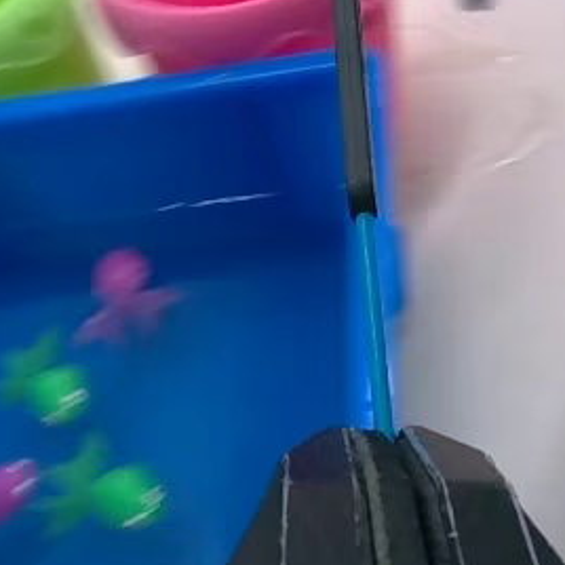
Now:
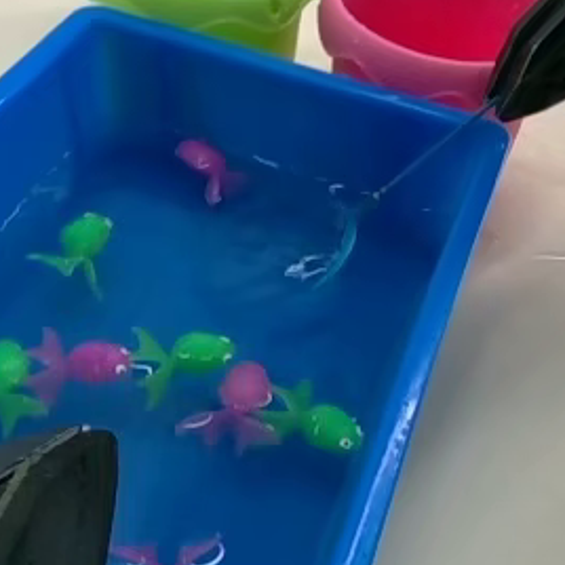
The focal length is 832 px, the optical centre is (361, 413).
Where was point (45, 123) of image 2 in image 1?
out of view
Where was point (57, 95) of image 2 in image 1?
out of view
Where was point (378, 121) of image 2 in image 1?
[215, 108]
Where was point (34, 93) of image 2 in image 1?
out of view
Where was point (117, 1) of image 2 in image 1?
out of view
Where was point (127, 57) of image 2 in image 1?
out of view
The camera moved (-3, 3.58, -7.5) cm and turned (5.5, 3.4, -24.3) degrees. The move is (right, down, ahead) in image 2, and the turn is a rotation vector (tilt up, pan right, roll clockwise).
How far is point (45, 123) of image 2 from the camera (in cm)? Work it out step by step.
Same point in image 1: out of view, so can't triangulate
Estimated depth ≈ 33.8 cm
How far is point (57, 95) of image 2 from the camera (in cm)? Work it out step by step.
Same point in image 1: out of view, so can't triangulate
Estimated depth ≈ 34.1 cm
